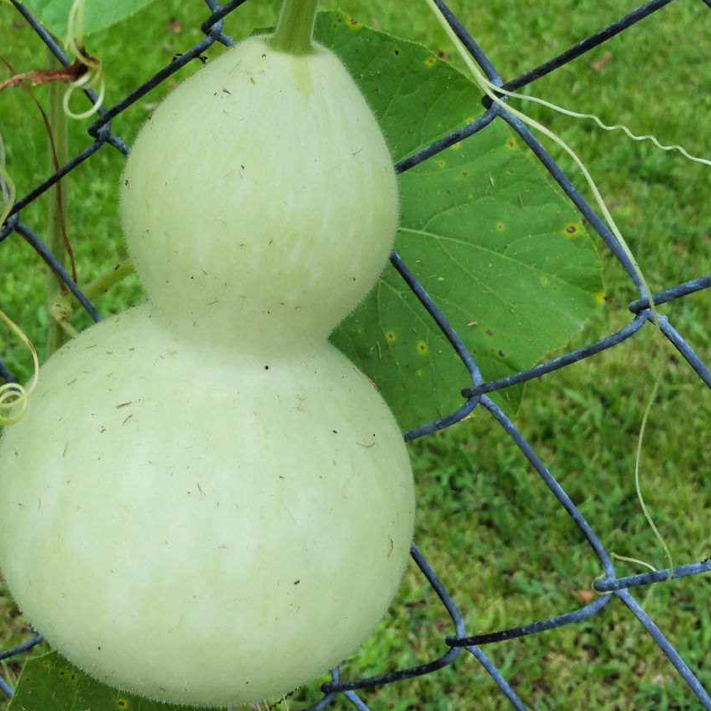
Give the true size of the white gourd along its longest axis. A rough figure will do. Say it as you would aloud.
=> Twenty-four centimetres
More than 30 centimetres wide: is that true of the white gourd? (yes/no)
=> No
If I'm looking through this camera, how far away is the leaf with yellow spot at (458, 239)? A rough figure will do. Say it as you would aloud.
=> Eighty-three centimetres
